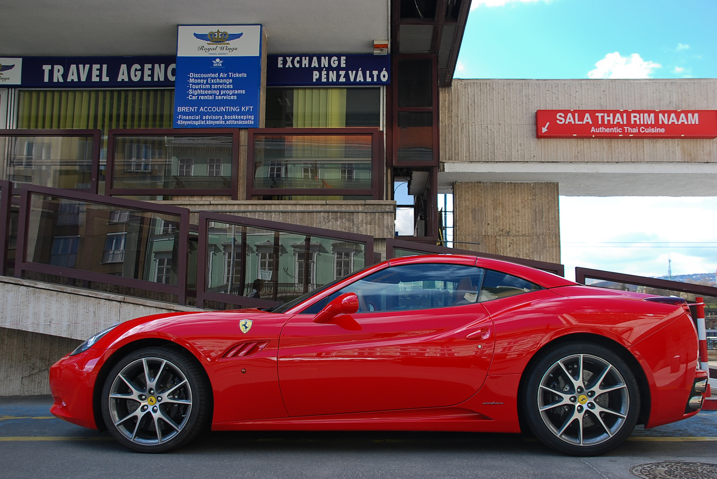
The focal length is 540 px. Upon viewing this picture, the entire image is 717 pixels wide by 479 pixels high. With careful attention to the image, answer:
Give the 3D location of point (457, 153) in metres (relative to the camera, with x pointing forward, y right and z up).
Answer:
(12.87, 2.35, 2.06)

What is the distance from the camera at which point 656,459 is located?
326cm

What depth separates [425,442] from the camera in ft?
12.1

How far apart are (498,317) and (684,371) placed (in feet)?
3.84

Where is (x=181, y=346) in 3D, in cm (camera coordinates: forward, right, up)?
(355, -116, -71)

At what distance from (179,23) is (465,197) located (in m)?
7.74

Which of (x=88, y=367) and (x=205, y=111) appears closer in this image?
(x=88, y=367)

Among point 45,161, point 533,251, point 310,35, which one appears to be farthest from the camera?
point 533,251

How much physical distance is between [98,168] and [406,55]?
6343 millimetres

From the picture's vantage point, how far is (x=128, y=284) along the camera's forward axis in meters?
5.91

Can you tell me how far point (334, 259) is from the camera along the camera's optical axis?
6.12 metres

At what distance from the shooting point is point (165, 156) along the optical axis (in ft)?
26.9

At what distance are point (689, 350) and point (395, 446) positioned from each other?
194 centimetres

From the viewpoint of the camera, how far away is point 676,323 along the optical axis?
132 inches

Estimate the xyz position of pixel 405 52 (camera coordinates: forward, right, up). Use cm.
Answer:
(1106, 97, 383)

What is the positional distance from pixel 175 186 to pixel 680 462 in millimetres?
7139

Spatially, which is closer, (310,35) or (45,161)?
(45,161)

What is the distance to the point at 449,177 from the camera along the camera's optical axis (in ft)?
43.7

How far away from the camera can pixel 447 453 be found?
3.42 meters

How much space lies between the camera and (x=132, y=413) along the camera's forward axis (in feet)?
11.4

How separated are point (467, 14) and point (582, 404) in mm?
8170

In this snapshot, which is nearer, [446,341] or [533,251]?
[446,341]

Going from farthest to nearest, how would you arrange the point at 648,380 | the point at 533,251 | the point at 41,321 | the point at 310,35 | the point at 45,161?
the point at 533,251
the point at 310,35
the point at 45,161
the point at 41,321
the point at 648,380
